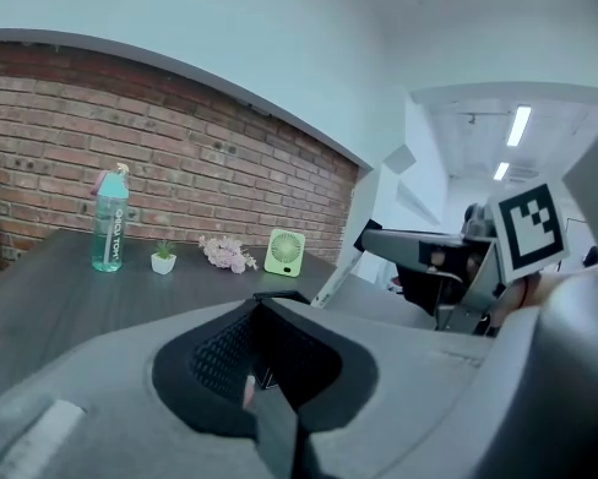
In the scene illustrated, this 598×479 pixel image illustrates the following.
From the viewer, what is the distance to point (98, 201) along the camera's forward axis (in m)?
0.268

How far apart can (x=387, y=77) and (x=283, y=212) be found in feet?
5.168

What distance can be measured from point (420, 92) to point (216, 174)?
5.689ft

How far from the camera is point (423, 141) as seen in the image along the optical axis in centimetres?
229.1

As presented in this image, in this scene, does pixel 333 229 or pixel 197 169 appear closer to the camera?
pixel 197 169

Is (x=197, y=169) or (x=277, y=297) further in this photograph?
(x=197, y=169)

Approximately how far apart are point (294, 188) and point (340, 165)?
46.0 centimetres

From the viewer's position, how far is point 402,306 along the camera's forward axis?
26.19 inches

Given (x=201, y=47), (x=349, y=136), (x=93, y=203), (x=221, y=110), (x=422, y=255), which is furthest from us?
(x=349, y=136)

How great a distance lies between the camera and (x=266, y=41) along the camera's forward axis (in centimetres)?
52.3

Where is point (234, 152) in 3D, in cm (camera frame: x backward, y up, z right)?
(-73.2, 38.9, -28.2)

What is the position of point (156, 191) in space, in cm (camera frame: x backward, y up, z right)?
(-56.2, 17.0, -54.4)

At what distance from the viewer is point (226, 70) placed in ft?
1.556

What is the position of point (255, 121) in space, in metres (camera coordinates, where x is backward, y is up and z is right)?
(-0.751, 0.559, -0.193)

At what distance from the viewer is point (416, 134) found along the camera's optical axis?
4.294 feet

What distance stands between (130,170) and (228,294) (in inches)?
22.67

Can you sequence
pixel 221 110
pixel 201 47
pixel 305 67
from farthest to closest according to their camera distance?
pixel 305 67, pixel 221 110, pixel 201 47

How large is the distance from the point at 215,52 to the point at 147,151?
1.520 ft

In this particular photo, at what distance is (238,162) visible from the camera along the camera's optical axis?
2.490ft

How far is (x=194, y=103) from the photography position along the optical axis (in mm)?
541

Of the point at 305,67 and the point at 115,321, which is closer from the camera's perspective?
the point at 115,321

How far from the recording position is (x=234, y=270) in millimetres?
586

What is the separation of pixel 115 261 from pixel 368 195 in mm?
1502
